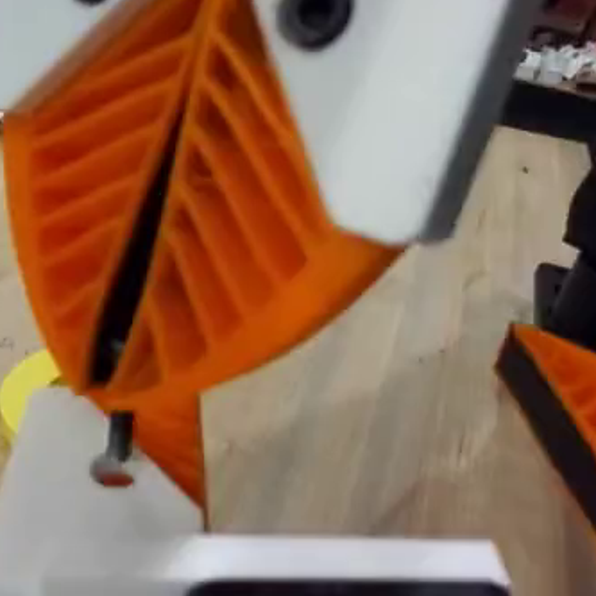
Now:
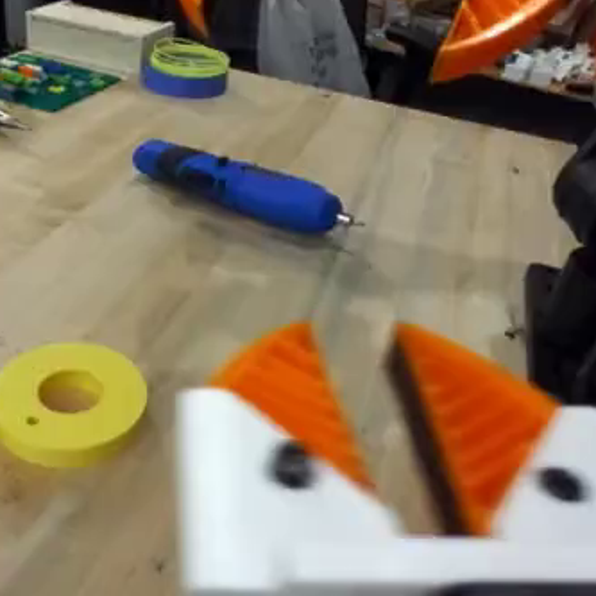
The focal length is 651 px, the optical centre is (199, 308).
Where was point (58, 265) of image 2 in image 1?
hidden
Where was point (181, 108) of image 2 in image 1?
hidden
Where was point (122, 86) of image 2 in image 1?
hidden
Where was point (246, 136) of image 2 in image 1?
hidden
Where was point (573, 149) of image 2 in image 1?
[584, 147]
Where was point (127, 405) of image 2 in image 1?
hidden
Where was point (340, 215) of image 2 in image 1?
hidden
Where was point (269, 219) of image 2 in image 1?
hidden
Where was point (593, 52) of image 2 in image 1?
out of view
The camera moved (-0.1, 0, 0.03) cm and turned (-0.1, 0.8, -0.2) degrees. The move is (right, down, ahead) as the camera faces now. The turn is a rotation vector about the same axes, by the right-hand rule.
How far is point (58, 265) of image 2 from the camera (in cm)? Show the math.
Match in image 1: hidden, so can't triangulate
Depth by eye ≈ 50.7 cm
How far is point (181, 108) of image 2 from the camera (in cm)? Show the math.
Match in image 1: hidden, so can't triangulate
Depth by eye ≈ 82.7 cm
